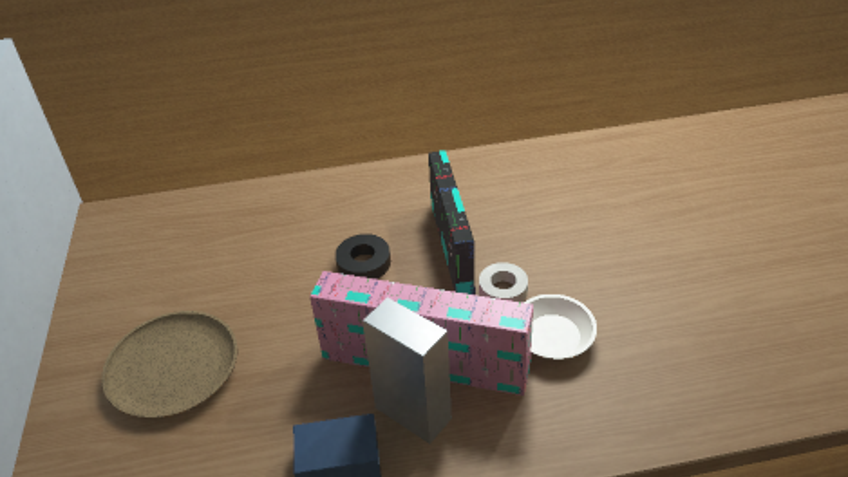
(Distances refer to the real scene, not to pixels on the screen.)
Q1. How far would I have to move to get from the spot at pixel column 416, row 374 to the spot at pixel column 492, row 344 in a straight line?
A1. 10 cm

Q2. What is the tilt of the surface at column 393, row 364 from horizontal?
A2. 90 deg

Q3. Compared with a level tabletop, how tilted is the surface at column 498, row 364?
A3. 90 deg

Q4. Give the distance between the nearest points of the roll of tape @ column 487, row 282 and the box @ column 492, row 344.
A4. 8 cm

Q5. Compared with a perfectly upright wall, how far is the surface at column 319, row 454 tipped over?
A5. 90 deg

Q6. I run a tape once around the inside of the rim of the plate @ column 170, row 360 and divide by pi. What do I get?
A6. 14 cm

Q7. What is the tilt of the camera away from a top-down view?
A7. 47 deg

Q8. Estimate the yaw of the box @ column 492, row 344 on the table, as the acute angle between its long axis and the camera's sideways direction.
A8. 15 deg

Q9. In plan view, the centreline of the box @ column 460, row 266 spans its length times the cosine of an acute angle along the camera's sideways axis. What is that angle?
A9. 80 deg

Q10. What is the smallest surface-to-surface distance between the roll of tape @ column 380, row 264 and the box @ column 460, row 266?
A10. 7 cm

